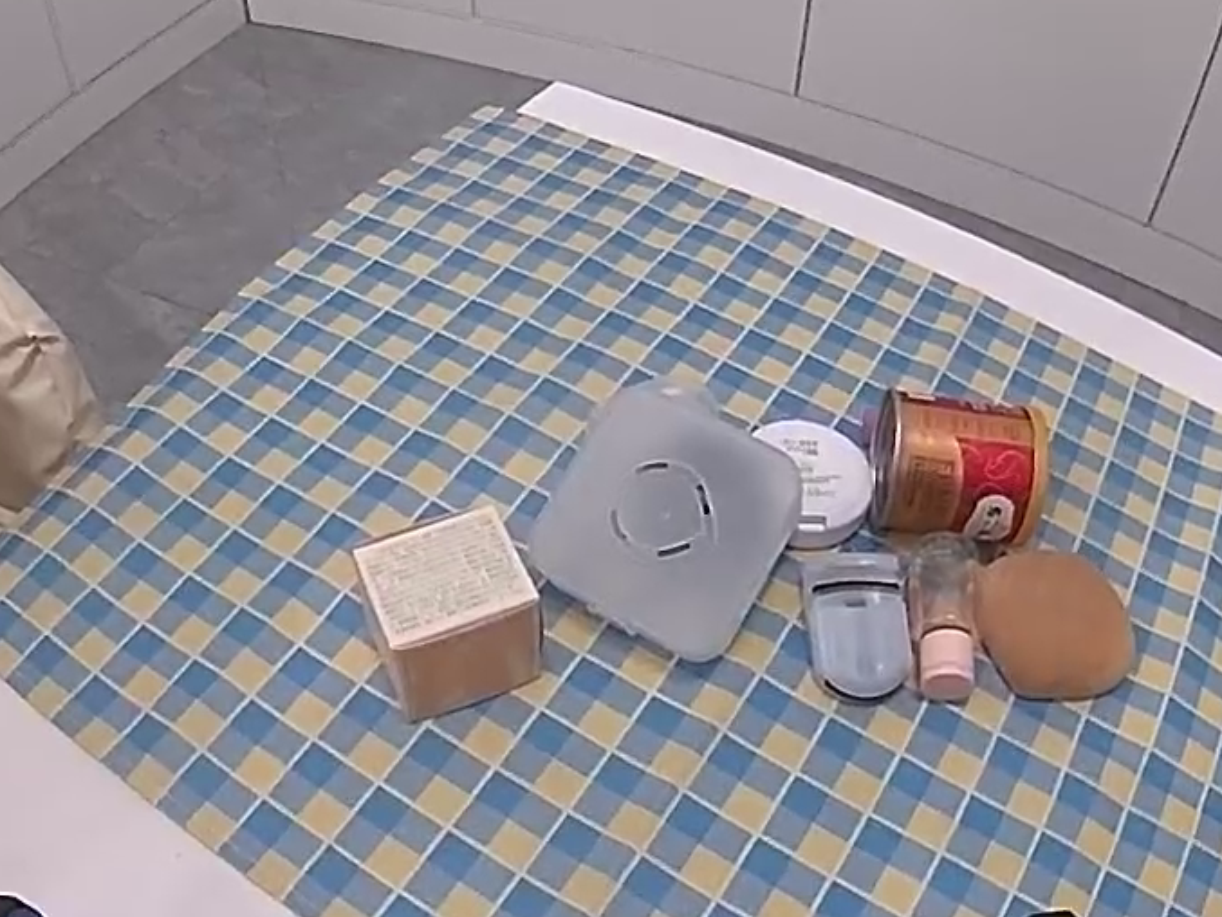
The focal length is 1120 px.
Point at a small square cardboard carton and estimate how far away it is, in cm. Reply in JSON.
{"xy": [446, 612], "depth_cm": 34.5}
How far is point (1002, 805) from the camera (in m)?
0.35
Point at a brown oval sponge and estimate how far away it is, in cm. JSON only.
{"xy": [1055, 630], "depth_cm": 37.5}
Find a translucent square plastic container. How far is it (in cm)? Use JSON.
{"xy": [663, 522], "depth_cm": 37.9}
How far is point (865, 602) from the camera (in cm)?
38.5
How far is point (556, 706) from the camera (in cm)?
38.3
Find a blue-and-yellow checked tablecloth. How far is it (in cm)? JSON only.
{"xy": [690, 901], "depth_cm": 34.1}
